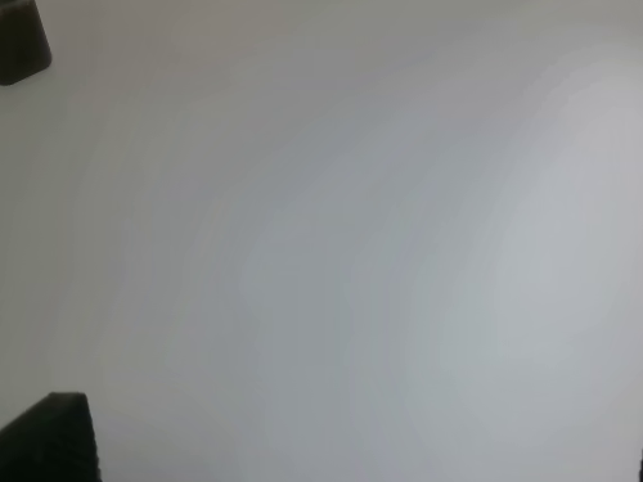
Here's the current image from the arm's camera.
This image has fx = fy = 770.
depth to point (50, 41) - 0.510m
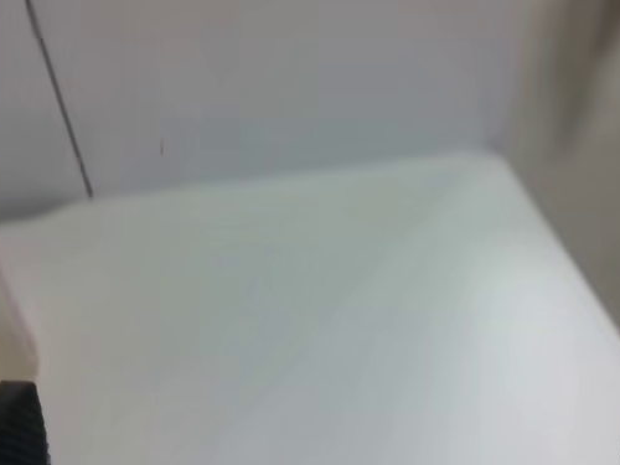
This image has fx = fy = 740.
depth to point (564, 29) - 0.663m
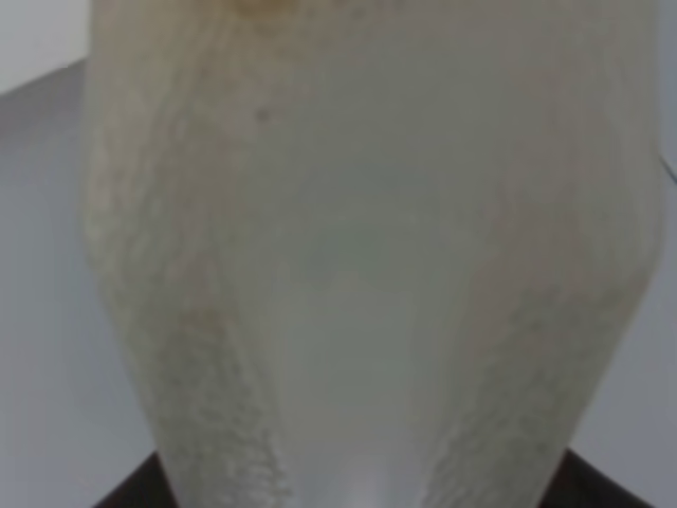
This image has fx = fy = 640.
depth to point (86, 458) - 0.289m
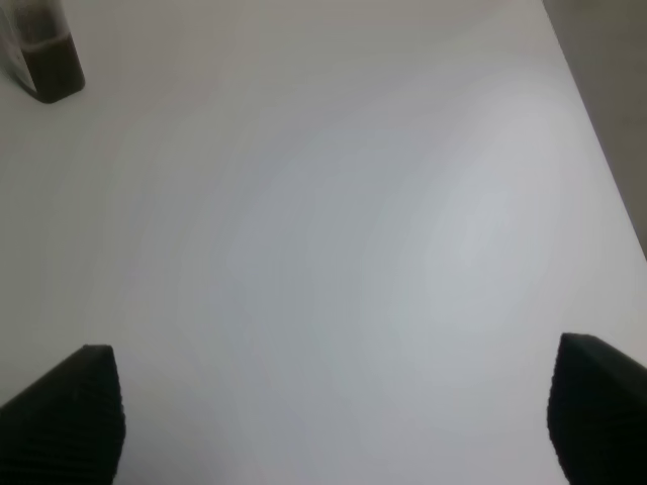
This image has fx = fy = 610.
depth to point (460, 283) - 0.396m
